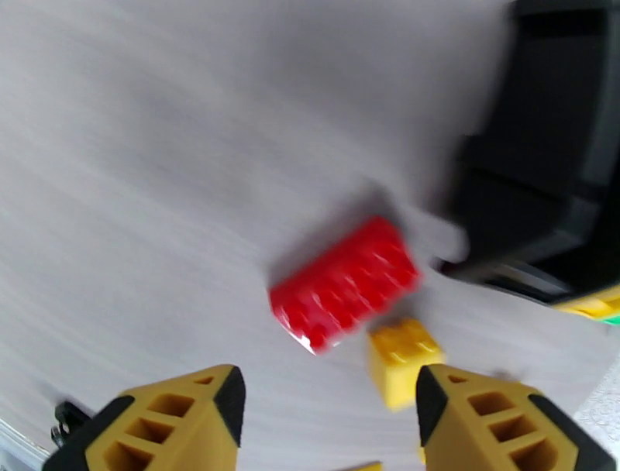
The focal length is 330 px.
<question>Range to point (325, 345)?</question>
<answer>134 millimetres</answer>
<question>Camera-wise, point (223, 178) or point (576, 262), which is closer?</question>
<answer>point (223, 178)</answer>
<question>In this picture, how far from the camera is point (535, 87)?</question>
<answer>113 millimetres</answer>
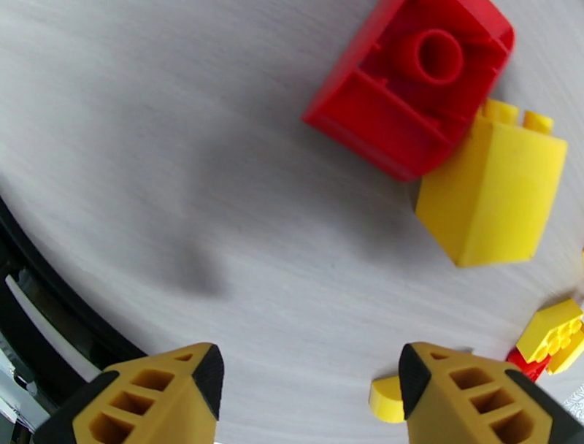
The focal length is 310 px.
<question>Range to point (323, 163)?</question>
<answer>88 millimetres</answer>
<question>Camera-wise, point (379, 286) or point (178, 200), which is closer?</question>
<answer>point (178, 200)</answer>
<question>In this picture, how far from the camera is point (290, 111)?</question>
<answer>81 millimetres</answer>
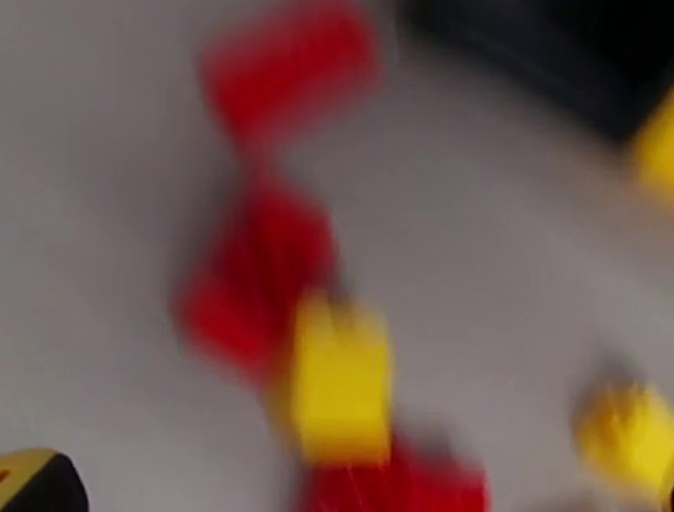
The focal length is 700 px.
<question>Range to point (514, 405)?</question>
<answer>289 millimetres</answer>
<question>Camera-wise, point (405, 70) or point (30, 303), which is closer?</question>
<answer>point (30, 303)</answer>
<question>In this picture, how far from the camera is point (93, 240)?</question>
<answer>227 millimetres</answer>
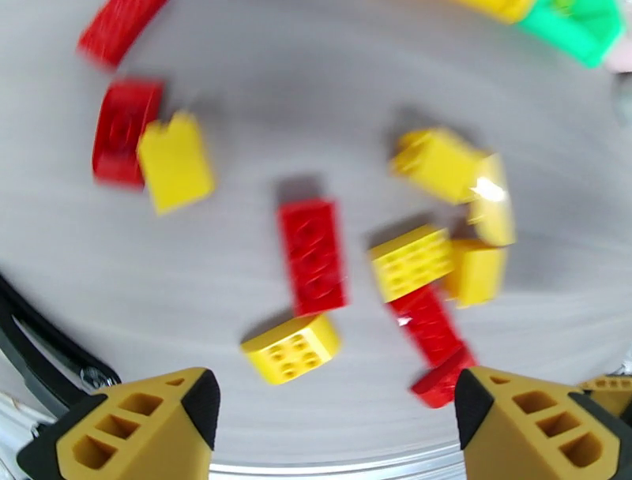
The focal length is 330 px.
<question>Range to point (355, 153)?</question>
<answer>200 millimetres</answer>
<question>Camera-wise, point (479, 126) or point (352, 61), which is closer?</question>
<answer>point (352, 61)</answer>
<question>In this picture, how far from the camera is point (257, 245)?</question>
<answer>197 millimetres</answer>
